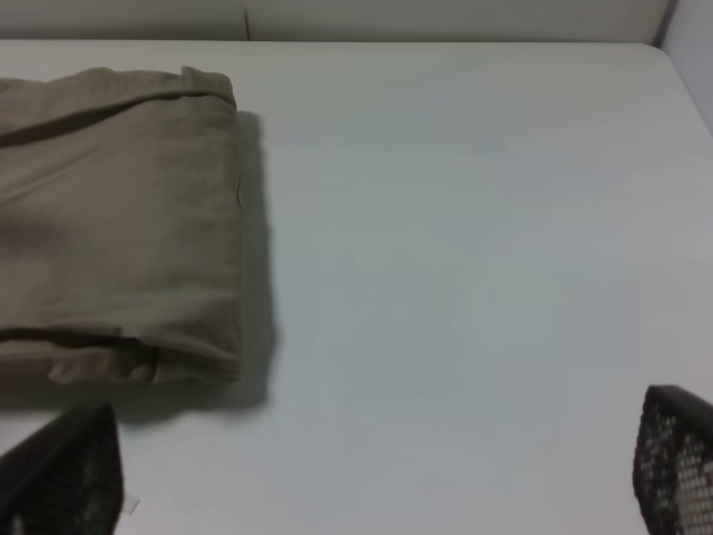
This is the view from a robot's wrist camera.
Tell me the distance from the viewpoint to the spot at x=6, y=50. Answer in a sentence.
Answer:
The camera's distance to the spot at x=6, y=50 comes out to 64 cm.
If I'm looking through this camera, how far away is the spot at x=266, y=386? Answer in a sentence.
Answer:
From the lens, the spot at x=266, y=386 is about 42 cm away.
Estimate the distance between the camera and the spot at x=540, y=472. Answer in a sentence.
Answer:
Seen from the camera, the spot at x=540, y=472 lies at a depth of 38 cm.
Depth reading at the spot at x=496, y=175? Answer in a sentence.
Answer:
Looking through the camera, the spot at x=496, y=175 is about 54 cm away.
